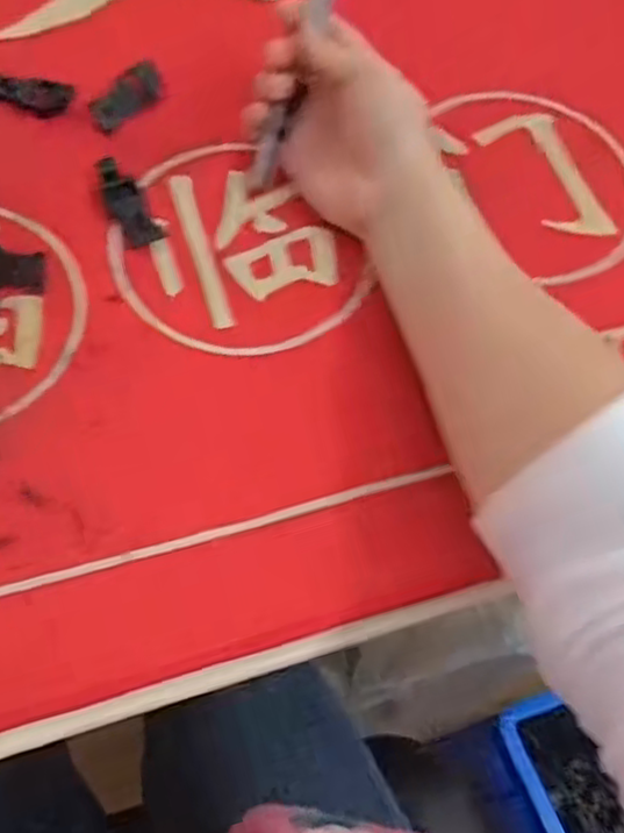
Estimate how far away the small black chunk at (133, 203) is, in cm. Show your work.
Edge pixels: (100, 160), (149, 247)
True size ~ 5.2 cm
Size in the image = sqrt((149 - 100)**2 + (247 - 160)**2) = 100 px
Focal length ~ 780 px
Distance from the camera = focal length * true size / size in the image = 780 * 5.2 / 100 = 40.6 cm
